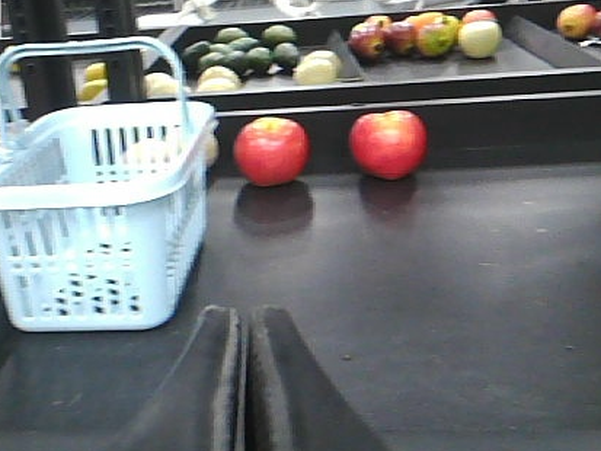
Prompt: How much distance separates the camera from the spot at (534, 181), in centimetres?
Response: 93.3 centimetres

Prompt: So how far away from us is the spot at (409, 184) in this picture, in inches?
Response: 37.3 inches

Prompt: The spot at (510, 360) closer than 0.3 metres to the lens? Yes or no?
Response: no

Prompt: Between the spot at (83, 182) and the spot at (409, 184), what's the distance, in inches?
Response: 16.3 inches

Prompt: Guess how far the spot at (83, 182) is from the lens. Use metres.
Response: 0.826 metres

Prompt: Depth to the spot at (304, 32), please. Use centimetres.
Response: 179.9 centimetres

